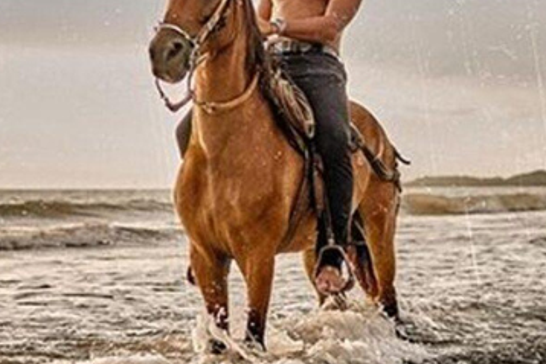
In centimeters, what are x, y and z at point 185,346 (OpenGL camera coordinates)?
(-61, -115, -732)

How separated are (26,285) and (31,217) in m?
23.1

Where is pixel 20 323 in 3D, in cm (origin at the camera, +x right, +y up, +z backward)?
(-220, -123, -913)

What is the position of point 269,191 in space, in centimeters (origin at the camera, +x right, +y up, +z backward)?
(-2, -5, -612)

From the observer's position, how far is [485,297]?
11.7m

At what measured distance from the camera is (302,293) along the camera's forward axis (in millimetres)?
12212

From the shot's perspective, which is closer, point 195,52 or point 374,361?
point 195,52

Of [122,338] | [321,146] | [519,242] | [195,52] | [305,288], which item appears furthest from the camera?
[519,242]

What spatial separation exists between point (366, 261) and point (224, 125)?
10.5 feet

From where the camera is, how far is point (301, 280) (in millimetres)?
13792

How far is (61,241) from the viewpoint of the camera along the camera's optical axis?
904 inches

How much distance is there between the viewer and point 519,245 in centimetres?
2101

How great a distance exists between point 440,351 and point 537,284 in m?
5.54

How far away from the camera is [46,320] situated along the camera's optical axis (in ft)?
30.6

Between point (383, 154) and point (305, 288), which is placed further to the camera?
point (305, 288)

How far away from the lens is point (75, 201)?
137 feet

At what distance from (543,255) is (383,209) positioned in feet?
34.2

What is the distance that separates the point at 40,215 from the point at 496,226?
15682 millimetres

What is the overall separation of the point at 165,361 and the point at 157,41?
6.47 ft

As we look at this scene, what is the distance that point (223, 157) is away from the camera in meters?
6.05

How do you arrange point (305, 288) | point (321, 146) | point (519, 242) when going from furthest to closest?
point (519, 242)
point (305, 288)
point (321, 146)

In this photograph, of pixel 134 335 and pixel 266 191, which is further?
pixel 134 335

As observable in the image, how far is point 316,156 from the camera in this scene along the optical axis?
264 inches
